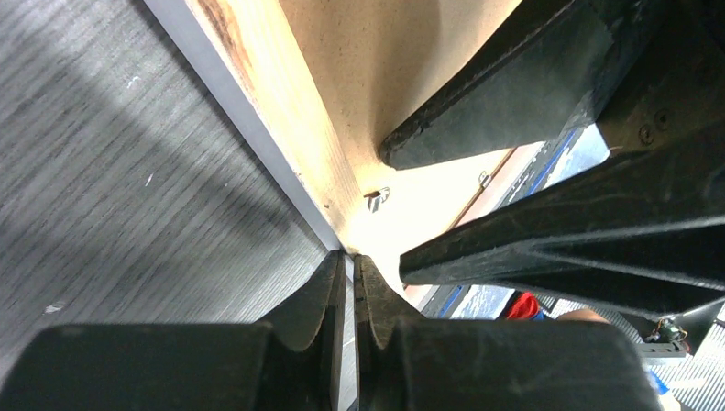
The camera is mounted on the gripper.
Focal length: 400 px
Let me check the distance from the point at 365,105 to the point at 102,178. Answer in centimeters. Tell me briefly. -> Around 7.4cm, point to point.
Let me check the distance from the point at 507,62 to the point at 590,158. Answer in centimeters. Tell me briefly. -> Around 58.0cm, point to point.
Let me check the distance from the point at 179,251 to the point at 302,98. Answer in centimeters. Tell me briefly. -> Around 5.6cm, point to point.
